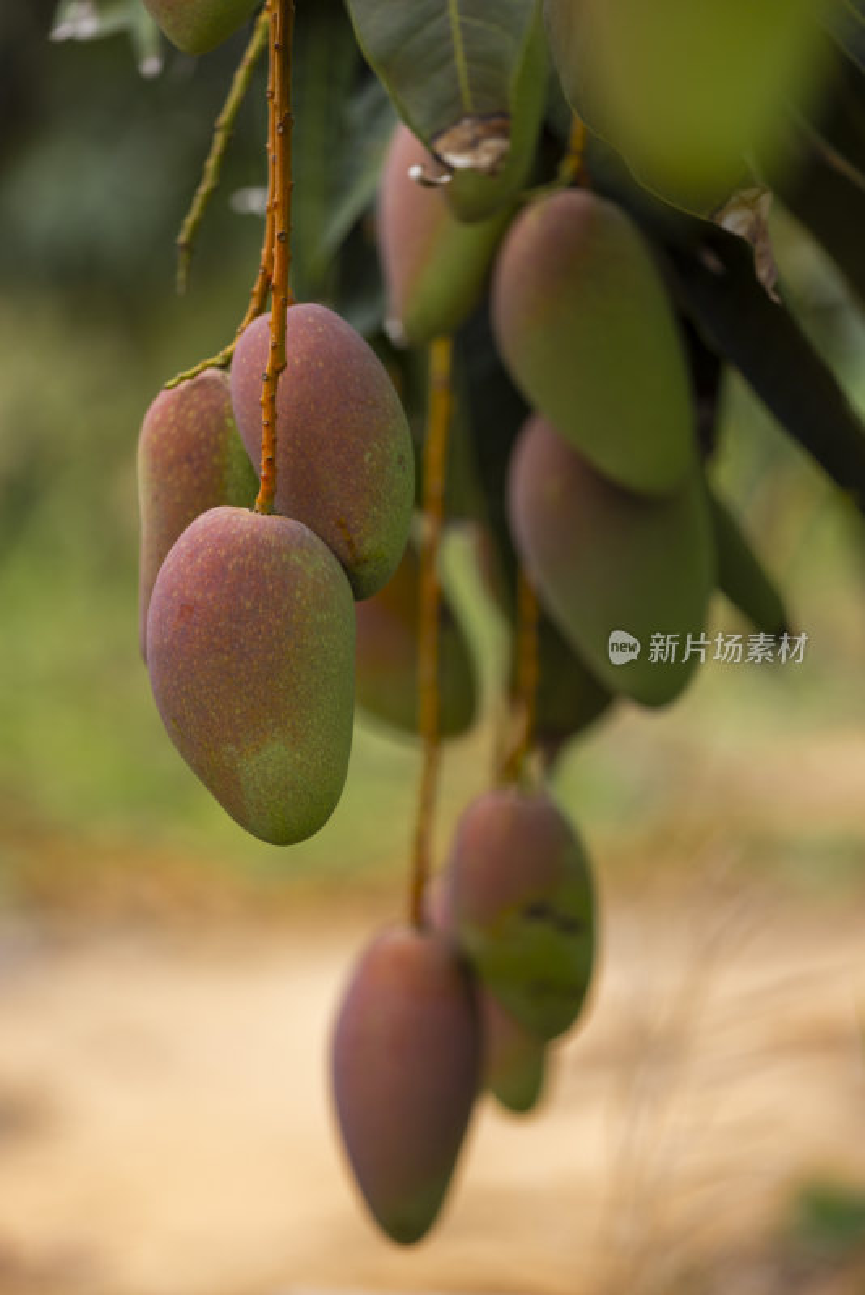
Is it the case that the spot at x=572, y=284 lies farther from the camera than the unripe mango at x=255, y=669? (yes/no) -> Yes
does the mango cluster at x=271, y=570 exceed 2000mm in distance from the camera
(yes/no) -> No
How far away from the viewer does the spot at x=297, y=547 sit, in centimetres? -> Roughly 76.2cm.
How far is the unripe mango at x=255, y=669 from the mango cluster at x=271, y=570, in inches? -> Roughly 1.2in.
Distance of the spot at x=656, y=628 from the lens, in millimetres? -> About 1084mm.
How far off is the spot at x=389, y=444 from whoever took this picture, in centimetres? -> About 79.4cm from the camera.
